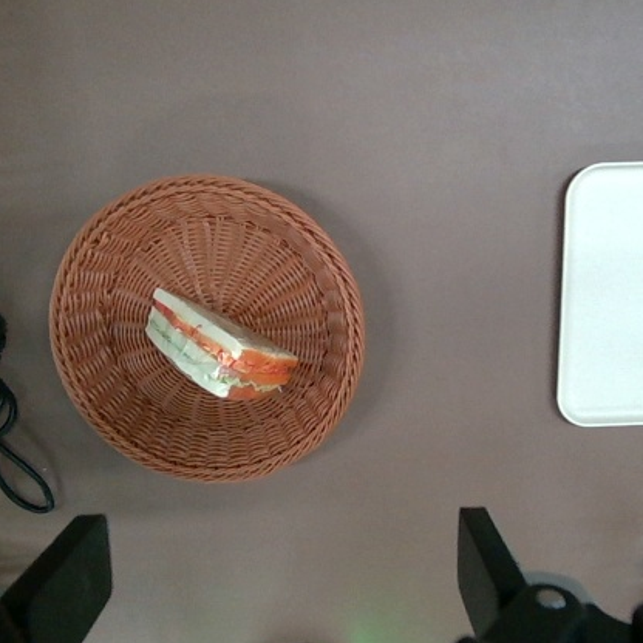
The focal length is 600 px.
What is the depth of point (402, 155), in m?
0.569
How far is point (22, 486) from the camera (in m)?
0.658
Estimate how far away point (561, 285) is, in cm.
59.5
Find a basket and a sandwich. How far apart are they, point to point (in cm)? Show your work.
Basket: pixel (98, 388), depth ≈ 58.1 cm
Sandwich: pixel (220, 348), depth ≈ 49.3 cm
Offset across the image ≈ 14.7 cm
Depth offset = 58.1 - 49.3 = 8.8 cm
Straight-line distance = sqrt(offset across the image^2 + depth offset^2) = sqrt(14.7^2 + 8.8^2) = 17.1 cm
